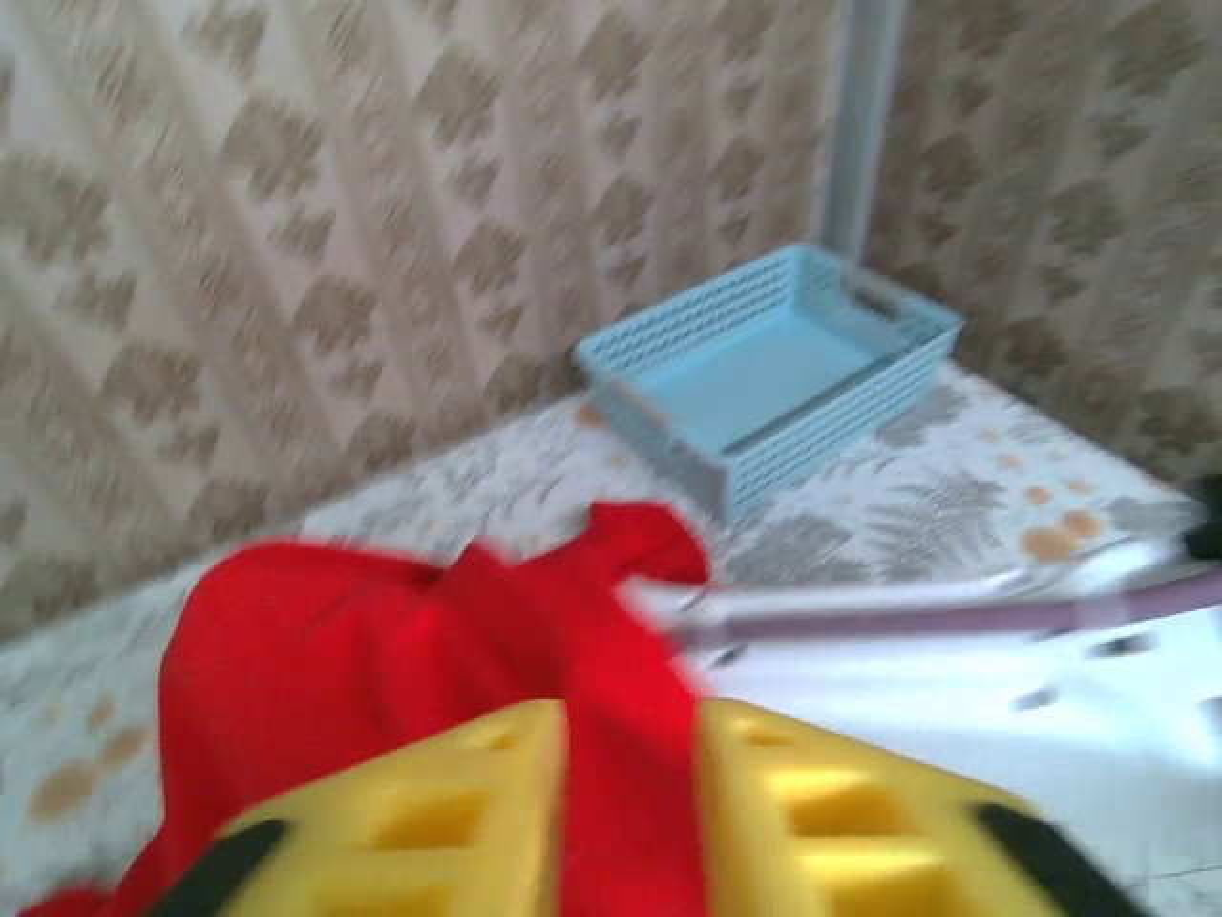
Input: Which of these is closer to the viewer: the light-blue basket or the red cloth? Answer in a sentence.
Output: For the light-blue basket versus the red cloth, closer to the camera is the red cloth.
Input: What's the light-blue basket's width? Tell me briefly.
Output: The light-blue basket has a width of 29.9cm.
